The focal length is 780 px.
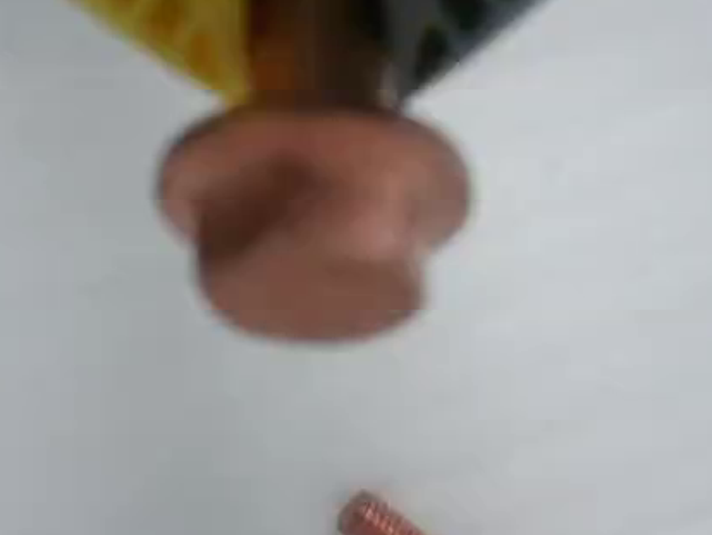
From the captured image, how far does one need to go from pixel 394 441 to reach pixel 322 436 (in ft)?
0.086

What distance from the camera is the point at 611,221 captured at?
269 millimetres

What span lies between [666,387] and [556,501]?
51mm

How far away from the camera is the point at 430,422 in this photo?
274mm

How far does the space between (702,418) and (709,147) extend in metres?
0.089

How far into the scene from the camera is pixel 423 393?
0.276 metres

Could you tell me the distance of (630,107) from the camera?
0.273 m

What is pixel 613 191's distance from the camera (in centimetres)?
27.0

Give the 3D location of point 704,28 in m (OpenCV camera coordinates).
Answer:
(0.119, -0.082, 0.271)

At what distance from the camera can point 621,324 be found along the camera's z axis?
10.40 inches

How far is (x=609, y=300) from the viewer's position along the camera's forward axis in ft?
0.873

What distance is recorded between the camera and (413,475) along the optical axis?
0.273 m

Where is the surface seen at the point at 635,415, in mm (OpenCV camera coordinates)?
(91, 48, 260)

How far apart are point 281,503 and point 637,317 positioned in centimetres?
13.9
